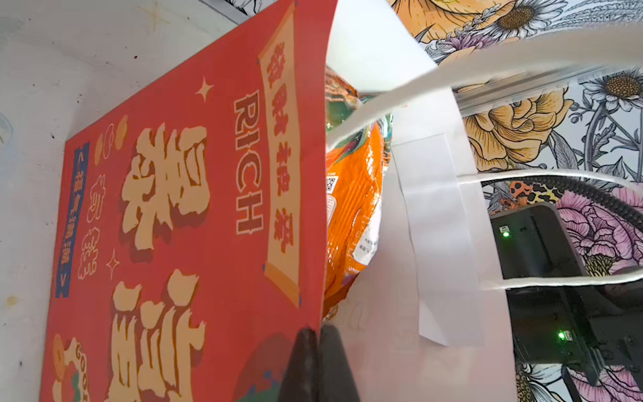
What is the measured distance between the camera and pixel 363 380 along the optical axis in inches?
9.26

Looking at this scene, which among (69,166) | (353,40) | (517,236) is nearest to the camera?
(353,40)

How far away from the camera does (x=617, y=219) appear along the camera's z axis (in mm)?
633

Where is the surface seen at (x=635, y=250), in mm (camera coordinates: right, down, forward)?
(527, 72, 618)

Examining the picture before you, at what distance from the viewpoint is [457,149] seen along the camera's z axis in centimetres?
23.5

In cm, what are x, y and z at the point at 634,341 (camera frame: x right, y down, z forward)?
(22.2, 9.1, 27.1)

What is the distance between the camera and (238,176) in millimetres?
142

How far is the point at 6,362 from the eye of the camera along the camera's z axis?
244 millimetres

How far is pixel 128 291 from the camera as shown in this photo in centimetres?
18.9

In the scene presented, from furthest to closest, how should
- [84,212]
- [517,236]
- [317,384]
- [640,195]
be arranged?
1. [640,195]
2. [517,236]
3. [84,212]
4. [317,384]

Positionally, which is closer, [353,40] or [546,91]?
[353,40]

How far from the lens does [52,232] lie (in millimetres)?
268

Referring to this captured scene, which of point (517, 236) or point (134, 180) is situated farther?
point (517, 236)

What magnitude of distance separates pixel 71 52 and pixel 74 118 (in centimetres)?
5.5

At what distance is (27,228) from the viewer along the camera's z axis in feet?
0.842

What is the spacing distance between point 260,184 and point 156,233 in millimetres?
78

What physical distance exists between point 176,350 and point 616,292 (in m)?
0.309

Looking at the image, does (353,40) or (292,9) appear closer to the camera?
(292,9)

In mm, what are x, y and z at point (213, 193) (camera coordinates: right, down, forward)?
(-46, -4, 151)

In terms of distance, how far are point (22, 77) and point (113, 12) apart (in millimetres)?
104

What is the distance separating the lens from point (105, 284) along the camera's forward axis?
207 mm

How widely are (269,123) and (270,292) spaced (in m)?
0.056

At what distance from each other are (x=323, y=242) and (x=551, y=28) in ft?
2.191
